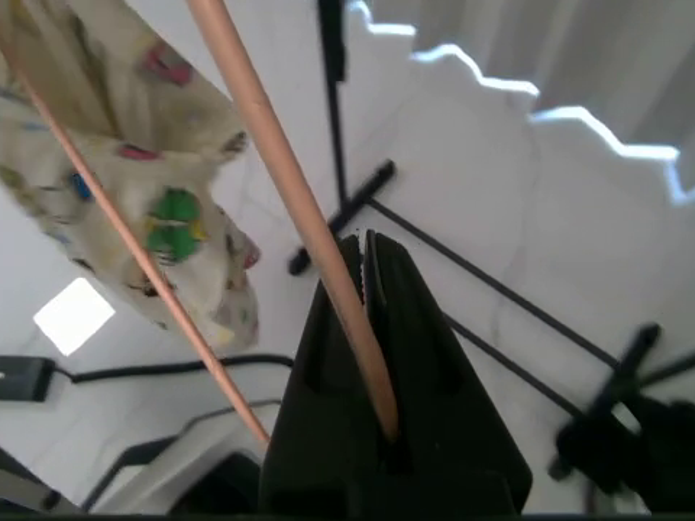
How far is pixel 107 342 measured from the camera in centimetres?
107.7

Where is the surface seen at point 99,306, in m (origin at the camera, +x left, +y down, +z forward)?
(0.612, 0.112, 1.116)

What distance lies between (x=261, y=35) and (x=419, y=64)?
0.526 metres

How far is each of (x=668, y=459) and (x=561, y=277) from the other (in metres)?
0.659

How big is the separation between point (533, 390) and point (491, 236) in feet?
1.240

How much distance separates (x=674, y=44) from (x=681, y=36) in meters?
0.021

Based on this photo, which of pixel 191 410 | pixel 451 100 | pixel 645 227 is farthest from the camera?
pixel 451 100

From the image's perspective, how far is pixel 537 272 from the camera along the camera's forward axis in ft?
3.733

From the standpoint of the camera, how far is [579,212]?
3.937 ft

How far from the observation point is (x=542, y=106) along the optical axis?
51.32 inches

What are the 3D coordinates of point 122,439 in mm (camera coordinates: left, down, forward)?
(489, 388, 983)

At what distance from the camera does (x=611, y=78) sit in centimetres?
116.9

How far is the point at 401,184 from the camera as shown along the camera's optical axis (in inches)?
49.57

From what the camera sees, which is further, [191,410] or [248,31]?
[248,31]

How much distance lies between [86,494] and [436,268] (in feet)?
3.011

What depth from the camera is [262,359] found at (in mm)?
1067

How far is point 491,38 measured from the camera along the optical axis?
50.19 inches

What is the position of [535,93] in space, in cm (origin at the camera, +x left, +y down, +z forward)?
(-51.3, -46.0, 130.3)

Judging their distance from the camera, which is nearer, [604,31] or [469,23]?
[604,31]

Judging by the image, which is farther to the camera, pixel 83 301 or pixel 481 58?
pixel 481 58

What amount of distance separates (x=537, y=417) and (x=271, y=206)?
2.645ft

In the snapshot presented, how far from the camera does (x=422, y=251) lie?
1.170 m

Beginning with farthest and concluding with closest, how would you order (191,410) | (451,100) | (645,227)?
(451,100), (645,227), (191,410)
